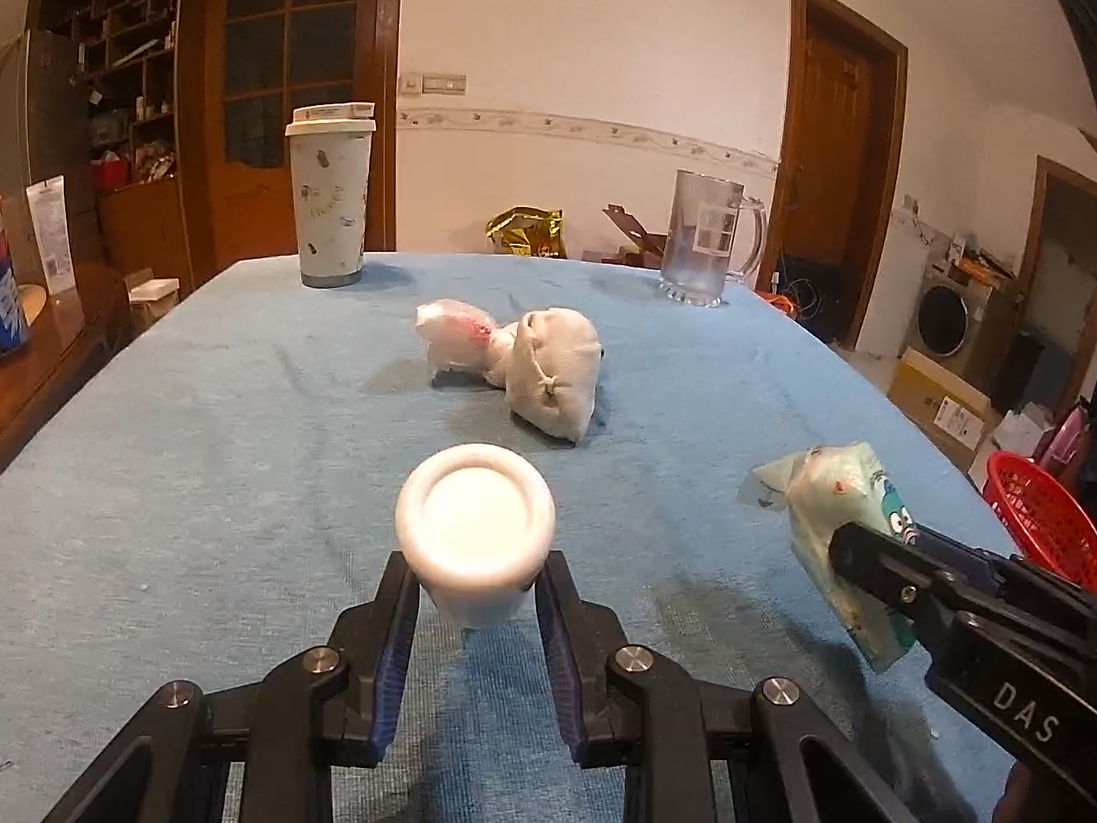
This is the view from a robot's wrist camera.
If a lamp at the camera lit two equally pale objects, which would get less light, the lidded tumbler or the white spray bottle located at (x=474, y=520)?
The lidded tumbler
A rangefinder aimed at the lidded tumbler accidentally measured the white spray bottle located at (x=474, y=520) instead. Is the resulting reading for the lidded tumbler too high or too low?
Too low
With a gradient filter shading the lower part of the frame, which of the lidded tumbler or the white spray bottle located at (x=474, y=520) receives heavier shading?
The white spray bottle
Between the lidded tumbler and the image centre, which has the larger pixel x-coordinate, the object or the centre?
The centre
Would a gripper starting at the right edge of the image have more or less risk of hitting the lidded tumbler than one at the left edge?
Less
